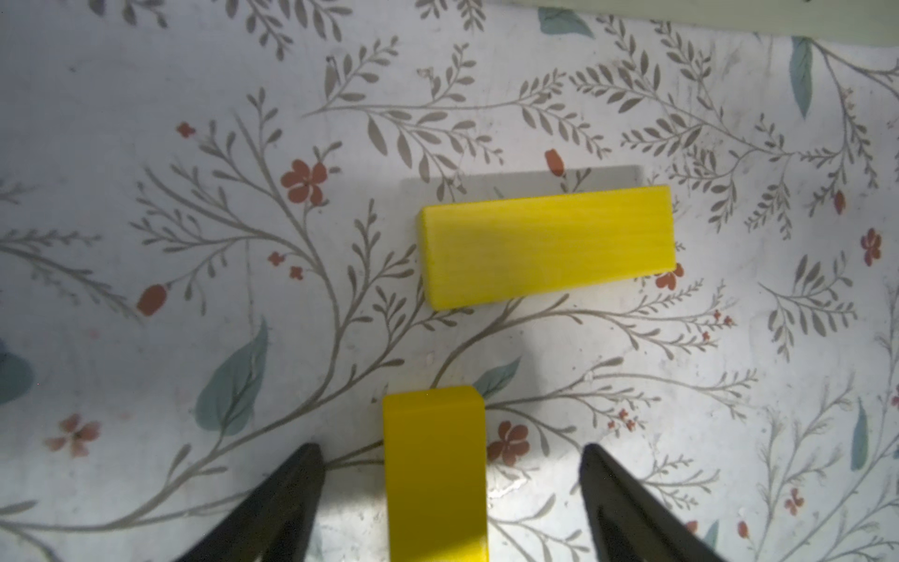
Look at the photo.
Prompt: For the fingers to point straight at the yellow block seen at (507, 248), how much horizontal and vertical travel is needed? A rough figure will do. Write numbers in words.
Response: Right: one inch and up: two inches.

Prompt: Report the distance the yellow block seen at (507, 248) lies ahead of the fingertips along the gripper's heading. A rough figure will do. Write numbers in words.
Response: One inch.

